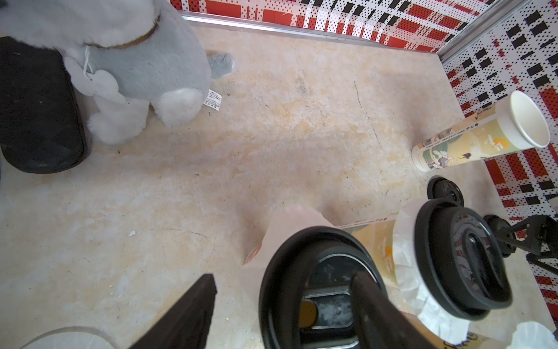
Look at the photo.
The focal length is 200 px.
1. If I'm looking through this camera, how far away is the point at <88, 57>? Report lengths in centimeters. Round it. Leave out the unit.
18
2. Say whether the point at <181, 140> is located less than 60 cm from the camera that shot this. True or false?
True.
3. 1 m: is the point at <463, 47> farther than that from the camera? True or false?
False.
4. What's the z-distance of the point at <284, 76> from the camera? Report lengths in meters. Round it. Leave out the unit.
0.38
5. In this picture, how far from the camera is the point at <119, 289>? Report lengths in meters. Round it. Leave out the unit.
0.22
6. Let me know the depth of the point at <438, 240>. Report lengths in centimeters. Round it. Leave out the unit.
15
